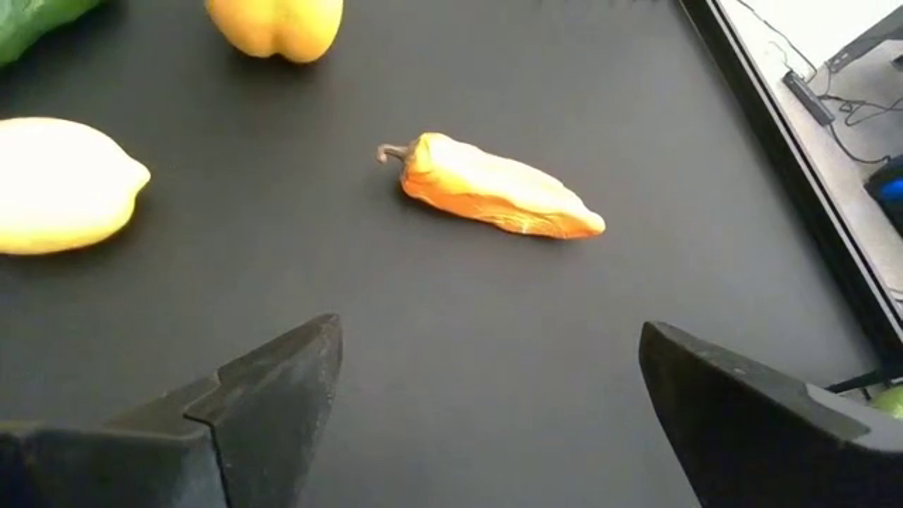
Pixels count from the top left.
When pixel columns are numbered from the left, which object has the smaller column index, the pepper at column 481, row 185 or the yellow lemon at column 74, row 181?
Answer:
the yellow lemon
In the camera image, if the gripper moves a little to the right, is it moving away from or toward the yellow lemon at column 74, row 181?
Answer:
away from
